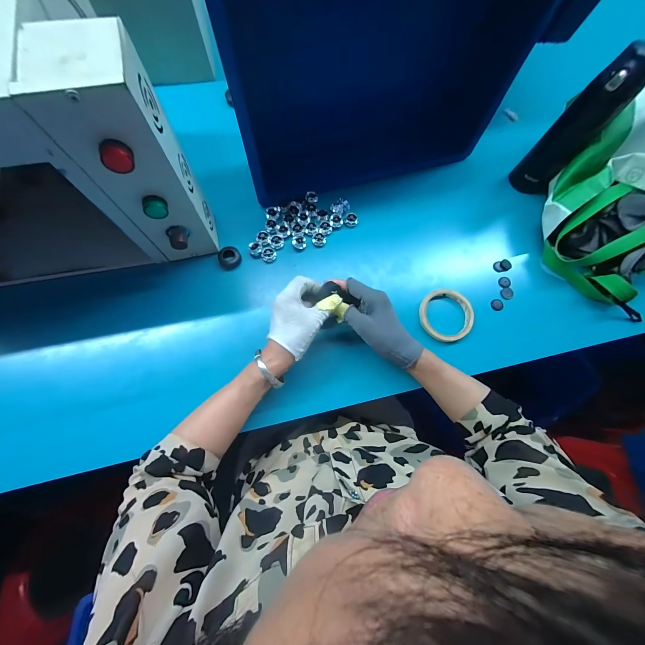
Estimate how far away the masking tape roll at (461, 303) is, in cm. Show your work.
Endpoints: (418, 316), (474, 316)
Actual size: about 9.7 cm
Size in the image = 474 - 418 = 56 px
Focal length: about 270 px
Distance from the camera = focal length * actual size / size in the image = 270 * 9.7 / 56 = 46.8 cm
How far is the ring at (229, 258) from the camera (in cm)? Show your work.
Endpoints: (217, 258), (242, 258)
Actual size: about 4.4 cm
Size in the image = 242 - 217 = 25 px
Distance from the camera = focal length * actual size / size in the image = 270 * 4.4 / 25 = 47.5 cm
